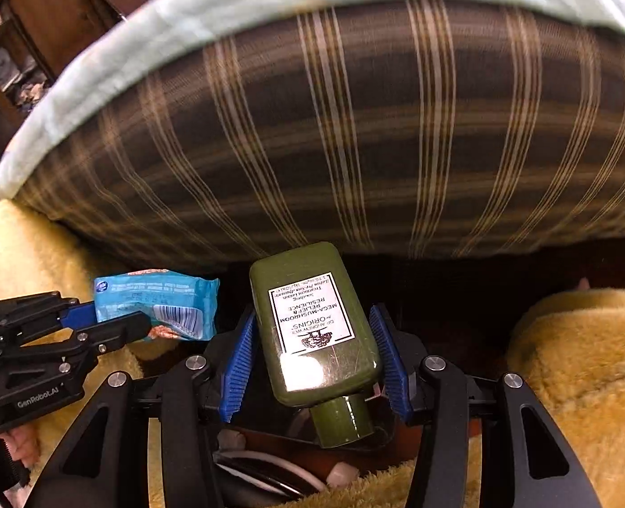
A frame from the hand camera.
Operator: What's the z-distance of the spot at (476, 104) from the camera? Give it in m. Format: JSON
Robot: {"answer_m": 0.089}
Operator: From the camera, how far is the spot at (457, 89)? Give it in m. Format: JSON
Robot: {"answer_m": 0.085}
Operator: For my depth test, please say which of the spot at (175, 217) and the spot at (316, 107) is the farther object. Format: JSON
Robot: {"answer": "spot at (175, 217)"}
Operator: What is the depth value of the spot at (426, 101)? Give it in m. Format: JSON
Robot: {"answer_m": 0.096}
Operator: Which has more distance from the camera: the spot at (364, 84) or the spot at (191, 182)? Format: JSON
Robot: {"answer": "spot at (191, 182)"}
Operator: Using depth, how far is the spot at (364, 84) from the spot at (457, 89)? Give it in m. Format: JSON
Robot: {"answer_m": 0.039}
